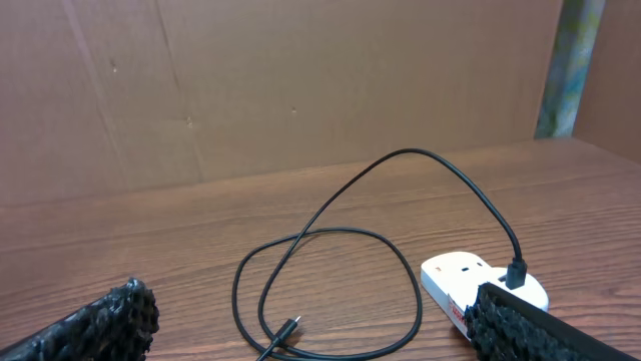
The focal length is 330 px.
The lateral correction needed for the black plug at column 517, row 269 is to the right.
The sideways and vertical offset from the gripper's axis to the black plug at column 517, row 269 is 14.5 centimeters to the right and 8.7 centimeters down.
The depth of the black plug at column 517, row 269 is 23.6 centimeters.
